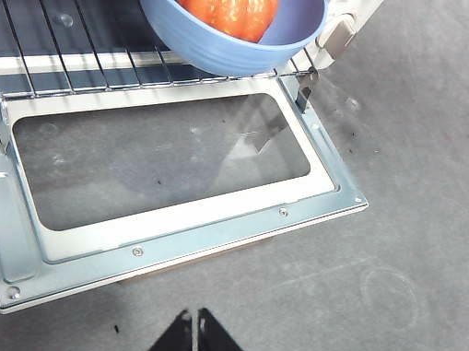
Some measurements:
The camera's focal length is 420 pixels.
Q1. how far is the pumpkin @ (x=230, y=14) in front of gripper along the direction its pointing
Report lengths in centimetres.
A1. 19.4 centimeters.

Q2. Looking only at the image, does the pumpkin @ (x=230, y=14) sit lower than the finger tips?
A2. No.

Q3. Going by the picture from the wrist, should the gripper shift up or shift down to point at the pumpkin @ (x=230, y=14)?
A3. Up.

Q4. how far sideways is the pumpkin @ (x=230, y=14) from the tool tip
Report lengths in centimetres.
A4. 2.1 centimeters right.

